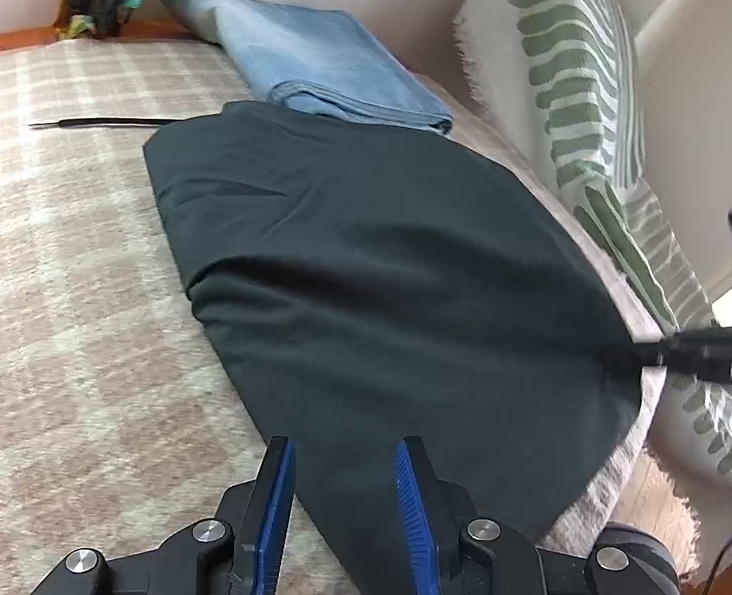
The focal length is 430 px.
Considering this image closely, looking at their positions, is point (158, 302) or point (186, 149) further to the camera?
point (186, 149)

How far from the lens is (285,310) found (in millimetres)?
184

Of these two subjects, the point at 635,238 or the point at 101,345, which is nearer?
the point at 101,345

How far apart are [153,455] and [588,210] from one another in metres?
0.65

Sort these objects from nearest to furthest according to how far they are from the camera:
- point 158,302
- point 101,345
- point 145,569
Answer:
1. point 145,569
2. point 101,345
3. point 158,302

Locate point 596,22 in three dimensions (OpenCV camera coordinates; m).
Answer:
(0.422, -0.512, 0.589)

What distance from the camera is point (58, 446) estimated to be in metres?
0.12

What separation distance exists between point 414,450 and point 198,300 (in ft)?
0.39

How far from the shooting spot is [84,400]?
0.14 metres

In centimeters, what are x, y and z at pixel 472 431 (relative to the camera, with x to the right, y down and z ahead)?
(4.8, 5.9, 18.1)

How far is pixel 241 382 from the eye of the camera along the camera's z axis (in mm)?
168

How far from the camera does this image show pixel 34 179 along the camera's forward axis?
0.18 metres

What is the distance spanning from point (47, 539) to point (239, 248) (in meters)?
0.14

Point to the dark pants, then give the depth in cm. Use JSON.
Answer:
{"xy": [390, 294], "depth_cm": 20.0}

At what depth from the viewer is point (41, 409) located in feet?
0.41

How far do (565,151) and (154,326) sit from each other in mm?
643

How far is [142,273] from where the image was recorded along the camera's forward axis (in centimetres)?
18.3

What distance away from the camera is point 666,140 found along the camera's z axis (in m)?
1.06
